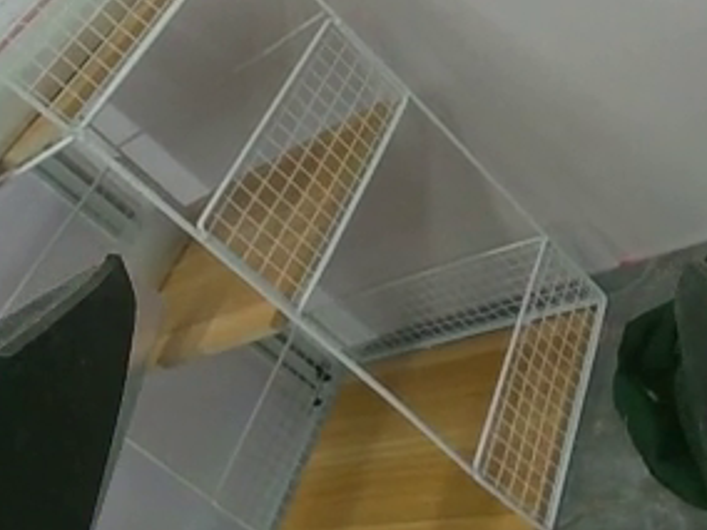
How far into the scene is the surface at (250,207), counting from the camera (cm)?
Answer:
The camera is 68.2 centimeters from the surface at (250,207).
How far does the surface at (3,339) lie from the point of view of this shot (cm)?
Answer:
11.5 centimeters from the camera.
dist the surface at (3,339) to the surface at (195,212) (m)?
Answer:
Roughly 0.658 meters in a straight line.
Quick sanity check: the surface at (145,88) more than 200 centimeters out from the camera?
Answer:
no
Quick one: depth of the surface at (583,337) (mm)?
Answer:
Its depth is about 748 millimeters.
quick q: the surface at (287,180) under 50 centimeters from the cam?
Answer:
no
